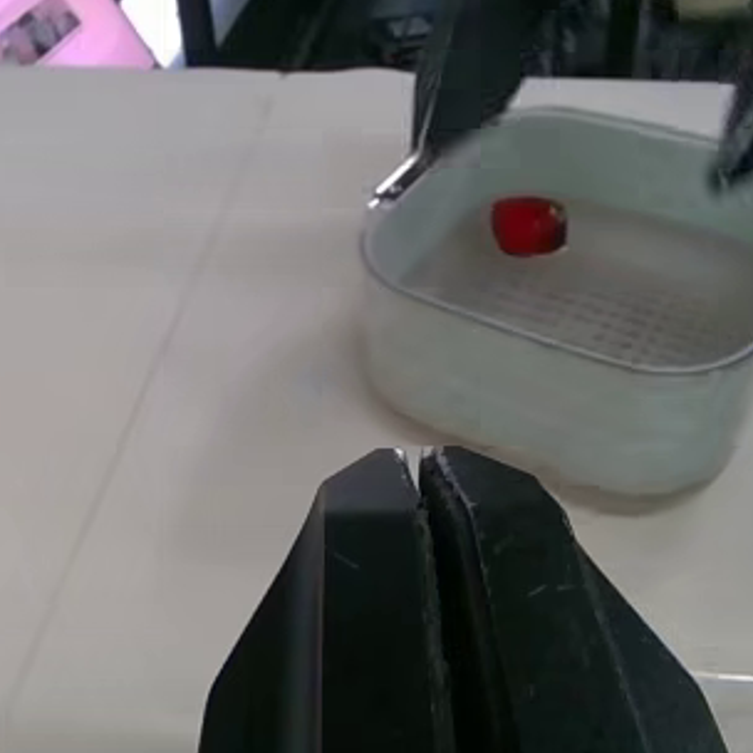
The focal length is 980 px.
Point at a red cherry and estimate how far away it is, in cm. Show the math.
Pixel: (528, 221)
Endpoints: (494, 226), (565, 226)
Span in the image = 565 - 494 = 71 px
Physical span: about 3.1 cm
Distance = focal length * physical span / span in the image = 980 * 3.1 / 71 = 42.8 cm
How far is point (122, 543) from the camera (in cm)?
35.2
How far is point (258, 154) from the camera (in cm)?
54.8
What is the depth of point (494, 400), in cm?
33.9
